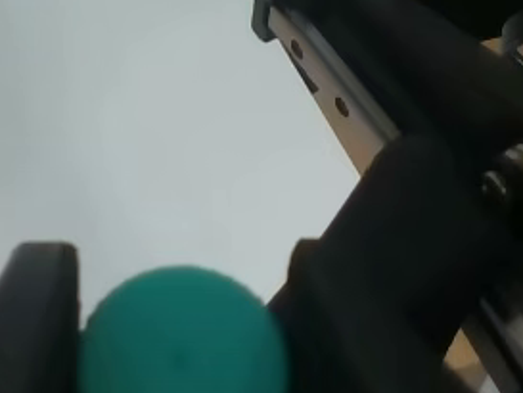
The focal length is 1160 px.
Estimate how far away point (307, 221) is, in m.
0.74
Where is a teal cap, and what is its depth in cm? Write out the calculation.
Location: (182, 353)
Edge pixels: (79, 381), (286, 381)
Span in pixels = 286 - 79 = 207 px
Actual span ≈ 1.9 cm
Distance from the camera = focal length * actual span / span in pixels = 1160 * 1.9 / 207 = 10.6 cm
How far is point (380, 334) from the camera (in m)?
0.10
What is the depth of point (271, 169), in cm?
73.7
